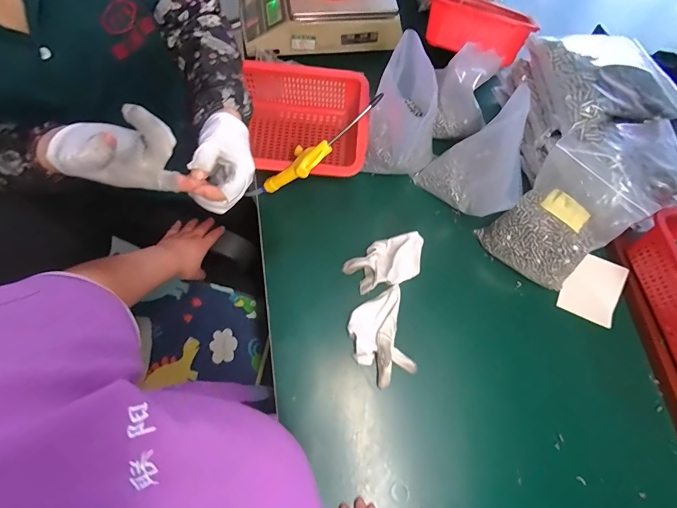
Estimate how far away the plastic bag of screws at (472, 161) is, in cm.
59.6
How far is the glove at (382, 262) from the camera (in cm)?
60.1
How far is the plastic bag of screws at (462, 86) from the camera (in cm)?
64.1
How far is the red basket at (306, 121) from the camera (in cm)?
65.2
